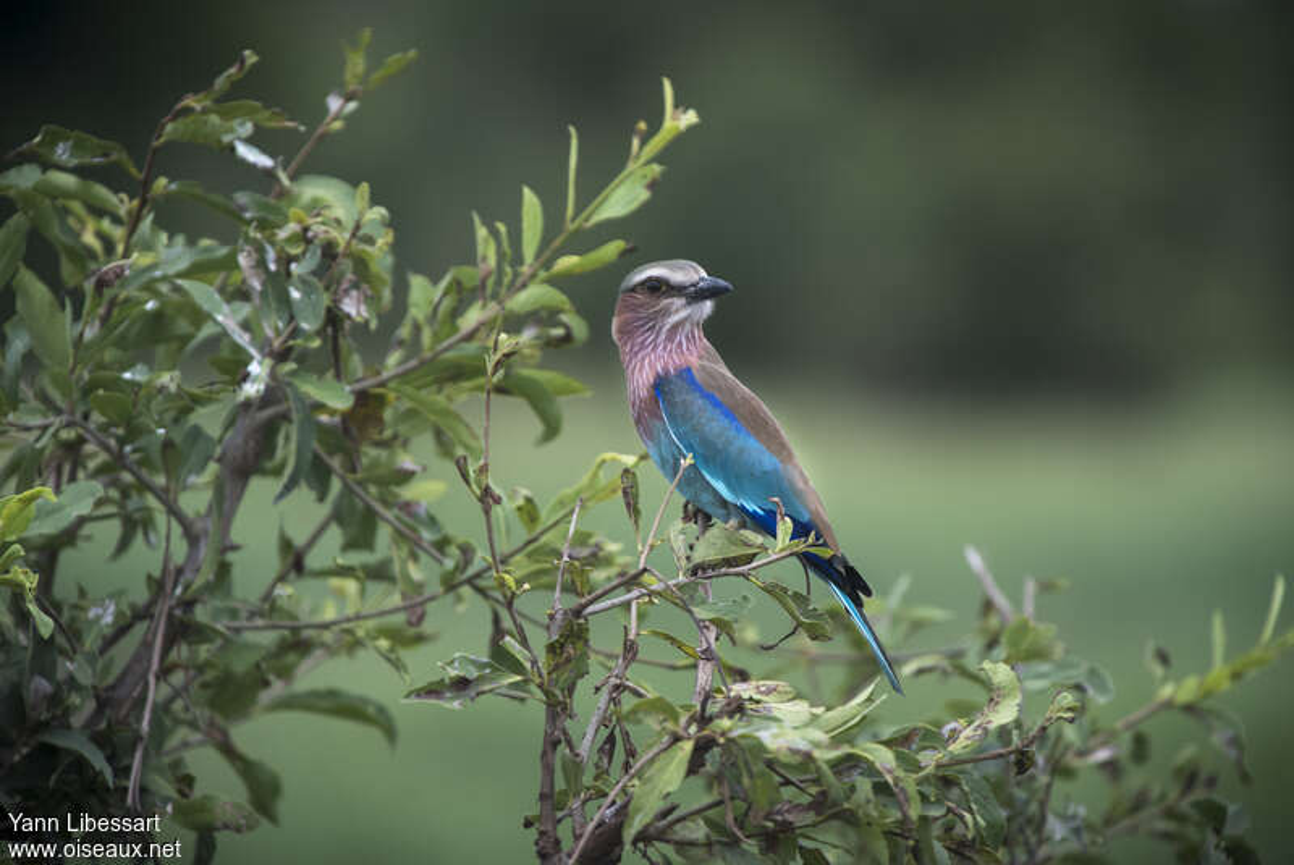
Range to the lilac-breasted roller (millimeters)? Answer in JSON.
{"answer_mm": 1179}

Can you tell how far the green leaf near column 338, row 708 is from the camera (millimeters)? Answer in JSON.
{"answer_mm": 1207}

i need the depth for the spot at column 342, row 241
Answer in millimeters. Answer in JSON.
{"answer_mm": 1086}

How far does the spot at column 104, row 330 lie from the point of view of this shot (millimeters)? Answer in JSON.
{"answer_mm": 1074}

